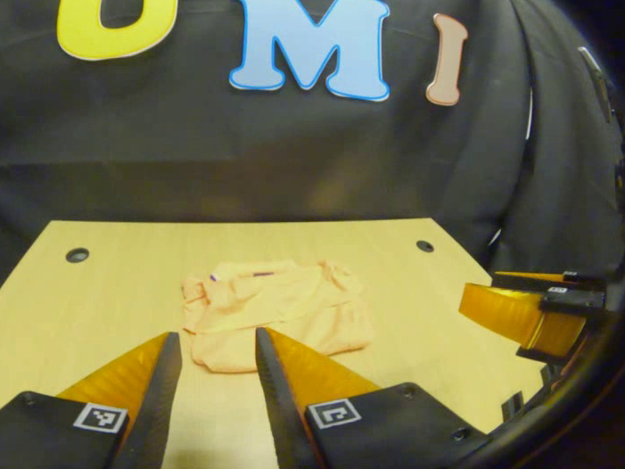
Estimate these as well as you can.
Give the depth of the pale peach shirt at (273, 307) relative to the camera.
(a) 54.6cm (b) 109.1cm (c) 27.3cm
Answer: (a) 54.6cm
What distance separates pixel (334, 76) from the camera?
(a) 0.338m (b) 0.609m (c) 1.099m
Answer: (b) 0.609m
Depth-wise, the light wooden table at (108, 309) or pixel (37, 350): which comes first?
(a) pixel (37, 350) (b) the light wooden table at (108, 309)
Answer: (a) pixel (37, 350)
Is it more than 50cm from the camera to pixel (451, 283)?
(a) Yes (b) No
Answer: (a) Yes
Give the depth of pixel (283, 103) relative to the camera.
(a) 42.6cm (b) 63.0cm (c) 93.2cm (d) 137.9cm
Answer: (b) 63.0cm
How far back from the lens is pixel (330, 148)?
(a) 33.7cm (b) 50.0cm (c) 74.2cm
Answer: (c) 74.2cm
